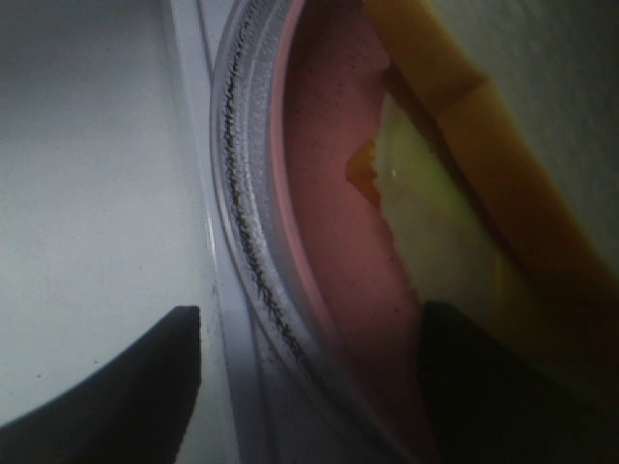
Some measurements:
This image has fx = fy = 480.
gripper needs to line up with the turntable located at x=248, y=242 — move left or right?
Answer:
left
down or up in the image to keep the gripper away from the plate located at x=329, y=193?
Answer:
down
Toward the turntable located at x=248, y=242, how far does the plate located at x=329, y=193 need to go in each camera direction: left/right, up/down, forward/back?
Answer:
left by 0.9 inches, down by 0.6 inches, back by 0.3 inches
